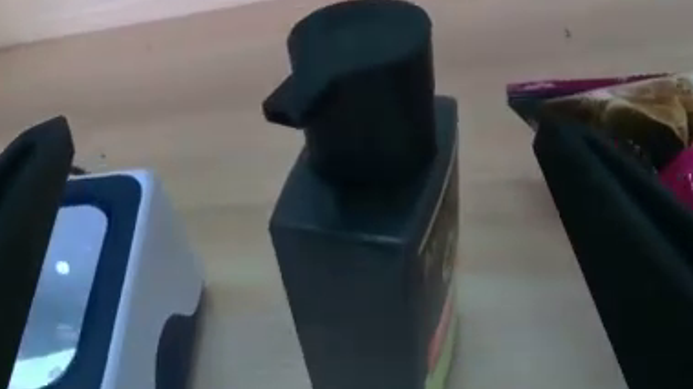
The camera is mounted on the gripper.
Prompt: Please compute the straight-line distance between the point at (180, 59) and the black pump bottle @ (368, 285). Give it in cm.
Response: Around 28.9 cm, point to point.

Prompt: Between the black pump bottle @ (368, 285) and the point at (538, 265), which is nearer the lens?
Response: The black pump bottle @ (368, 285) is closest.

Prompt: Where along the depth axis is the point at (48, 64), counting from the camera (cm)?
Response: It's roughly 39.8 cm from the lens.

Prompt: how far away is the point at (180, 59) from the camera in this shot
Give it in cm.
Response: Around 37.7 cm.

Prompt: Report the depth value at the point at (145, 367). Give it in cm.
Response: It's 17.7 cm away.

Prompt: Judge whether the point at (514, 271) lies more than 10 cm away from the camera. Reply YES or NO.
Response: YES

